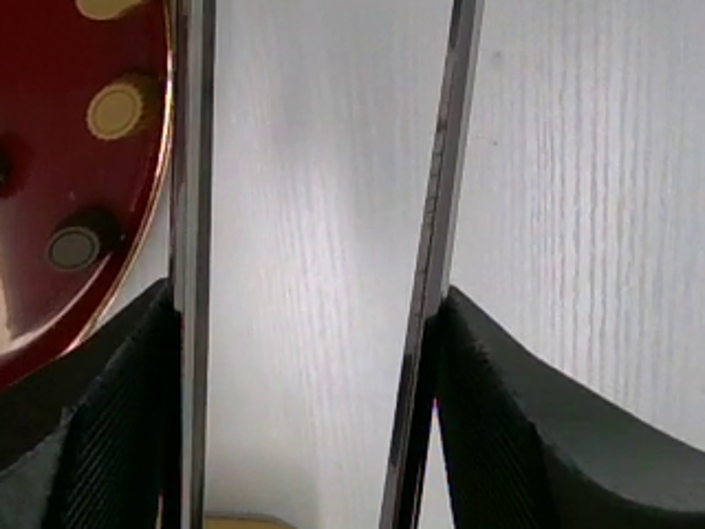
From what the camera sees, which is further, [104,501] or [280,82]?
[280,82]

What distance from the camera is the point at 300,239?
308 millimetres

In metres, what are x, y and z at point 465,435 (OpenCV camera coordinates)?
(0.014, 0.021, 0.110)

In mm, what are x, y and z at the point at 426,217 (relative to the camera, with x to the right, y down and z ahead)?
(26, -17, 303)

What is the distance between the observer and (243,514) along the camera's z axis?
1.127 feet

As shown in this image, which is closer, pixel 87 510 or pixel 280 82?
pixel 87 510

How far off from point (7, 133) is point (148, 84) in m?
0.06

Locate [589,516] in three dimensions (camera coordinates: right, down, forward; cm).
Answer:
(1.5, 1.6, 5.8)

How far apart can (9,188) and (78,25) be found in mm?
64

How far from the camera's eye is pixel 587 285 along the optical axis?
31.1 cm

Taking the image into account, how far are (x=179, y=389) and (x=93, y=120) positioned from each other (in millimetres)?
172

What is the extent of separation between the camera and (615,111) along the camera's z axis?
292mm

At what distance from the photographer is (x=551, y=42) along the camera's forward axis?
0.936ft

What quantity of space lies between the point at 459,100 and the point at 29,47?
0.484 ft

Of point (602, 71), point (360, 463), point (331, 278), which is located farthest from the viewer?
point (360, 463)

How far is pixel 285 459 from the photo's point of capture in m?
0.34

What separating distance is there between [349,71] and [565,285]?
0.11 meters

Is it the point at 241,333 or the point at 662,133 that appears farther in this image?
the point at 241,333

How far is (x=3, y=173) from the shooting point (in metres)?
0.29

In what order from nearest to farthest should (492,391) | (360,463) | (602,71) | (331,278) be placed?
1. (492,391)
2. (602,71)
3. (331,278)
4. (360,463)

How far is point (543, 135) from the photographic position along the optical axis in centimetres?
29.5

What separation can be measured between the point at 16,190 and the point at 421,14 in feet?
0.51

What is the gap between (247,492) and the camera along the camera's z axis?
0.34m
